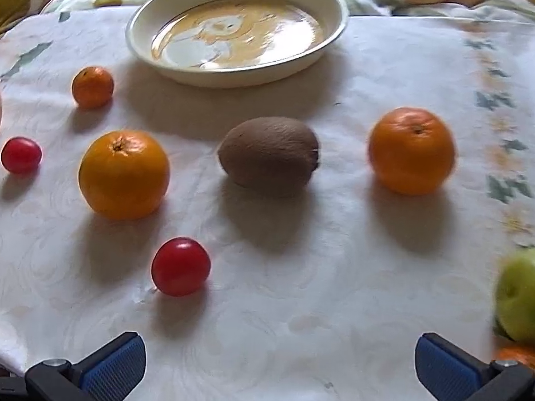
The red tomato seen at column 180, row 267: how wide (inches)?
about 1.2 in

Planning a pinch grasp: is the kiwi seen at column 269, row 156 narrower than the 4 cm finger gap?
no

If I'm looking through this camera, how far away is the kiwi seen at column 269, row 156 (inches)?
about 9.5 in

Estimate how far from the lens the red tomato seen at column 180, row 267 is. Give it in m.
about 0.216 m

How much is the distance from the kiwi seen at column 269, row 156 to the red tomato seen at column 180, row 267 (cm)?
about 8.0 cm

